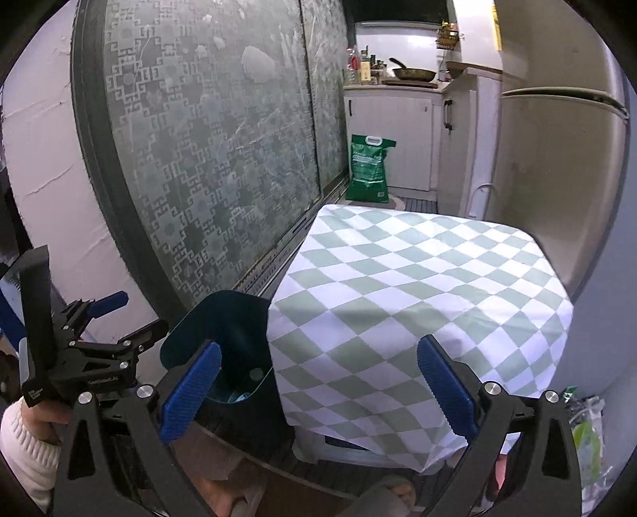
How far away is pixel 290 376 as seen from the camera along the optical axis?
0.213 meters

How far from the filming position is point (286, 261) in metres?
0.967

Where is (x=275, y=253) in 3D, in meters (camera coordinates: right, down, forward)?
(-0.156, -0.053, 0.893)

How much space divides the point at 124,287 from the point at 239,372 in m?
0.387

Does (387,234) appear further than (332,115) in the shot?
No

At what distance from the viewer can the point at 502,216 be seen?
1.323ft

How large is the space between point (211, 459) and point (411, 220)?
0.810 metres

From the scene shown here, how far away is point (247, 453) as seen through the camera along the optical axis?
1.440ft

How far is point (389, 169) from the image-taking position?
141.0 centimetres

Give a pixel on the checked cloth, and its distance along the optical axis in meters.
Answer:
[418, 286], 0.208 meters

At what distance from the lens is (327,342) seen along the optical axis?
0.193 metres

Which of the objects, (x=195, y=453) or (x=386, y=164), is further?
(x=386, y=164)

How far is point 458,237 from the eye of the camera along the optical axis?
27.4 cm

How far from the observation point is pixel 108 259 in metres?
0.302

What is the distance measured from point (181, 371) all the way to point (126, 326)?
412 mm

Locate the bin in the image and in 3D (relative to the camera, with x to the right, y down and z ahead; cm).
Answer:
[223,330], at (-22.0, 14.5, 52.7)

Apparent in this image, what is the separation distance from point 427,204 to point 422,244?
4.280 feet

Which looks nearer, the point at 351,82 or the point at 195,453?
the point at 195,453

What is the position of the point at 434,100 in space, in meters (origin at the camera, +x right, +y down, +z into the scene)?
(0.658, -0.952, 1.020)
